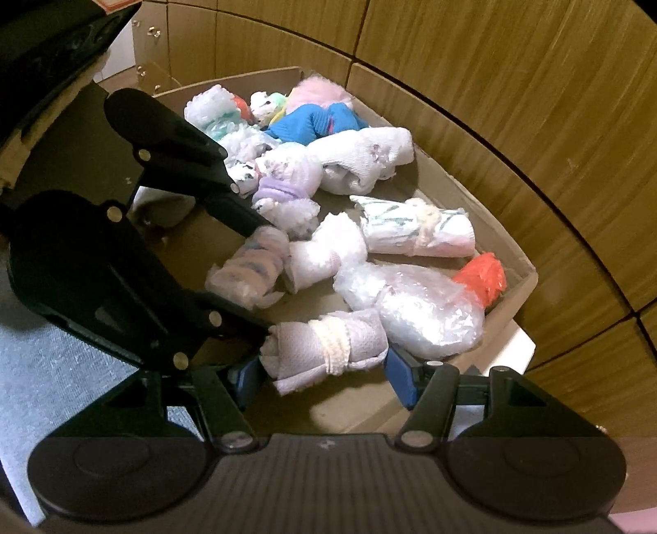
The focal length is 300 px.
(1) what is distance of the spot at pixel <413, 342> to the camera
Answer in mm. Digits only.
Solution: 126
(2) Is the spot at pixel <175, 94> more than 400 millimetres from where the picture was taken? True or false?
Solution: False
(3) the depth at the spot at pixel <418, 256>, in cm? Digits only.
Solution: 18.0
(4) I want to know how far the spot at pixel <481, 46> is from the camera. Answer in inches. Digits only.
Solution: 5.3
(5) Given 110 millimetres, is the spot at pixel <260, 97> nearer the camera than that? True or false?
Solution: False
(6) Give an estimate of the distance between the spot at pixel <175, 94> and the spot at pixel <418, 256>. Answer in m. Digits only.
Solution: 0.232
